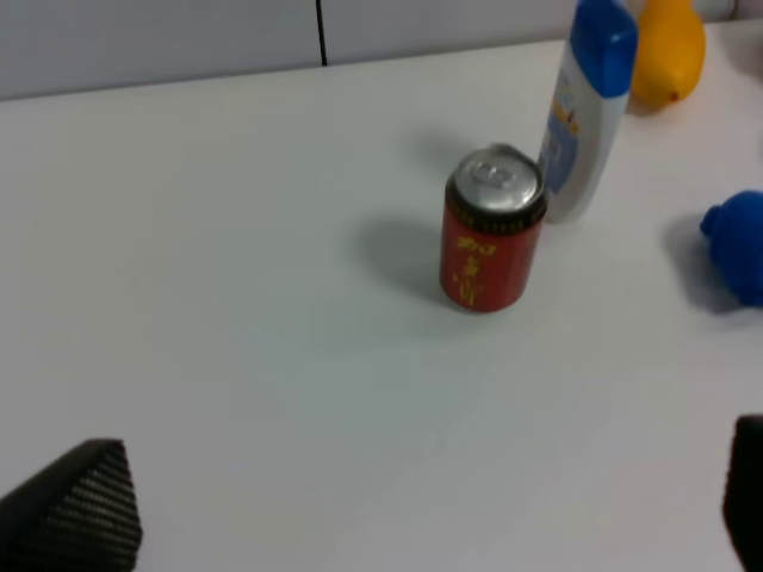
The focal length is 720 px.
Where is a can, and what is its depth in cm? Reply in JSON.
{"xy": [496, 203], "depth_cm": 43.5}
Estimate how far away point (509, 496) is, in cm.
44.4
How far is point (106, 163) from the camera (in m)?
0.603
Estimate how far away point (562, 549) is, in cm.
42.6
